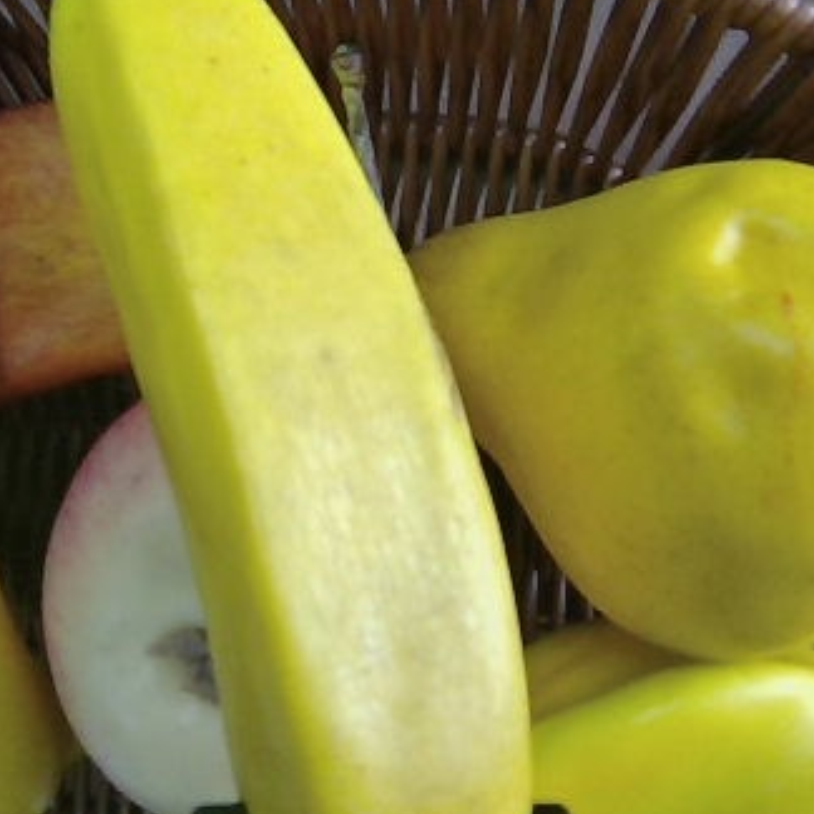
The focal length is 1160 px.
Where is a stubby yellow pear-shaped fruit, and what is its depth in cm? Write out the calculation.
Pixel: (714, 360)
Edges: (652, 176), (808, 644)
Size in pixels = sqrt((808 - 652)**2 + (644 - 176)**2) = 493 px
Actual size ~ 7.2 cm
Depth = focal length * actual size / size in pixels = 1160 * 7.2 / 493 = 16.9 cm
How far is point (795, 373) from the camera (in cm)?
15.2
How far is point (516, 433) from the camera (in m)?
0.18
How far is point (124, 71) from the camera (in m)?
0.14
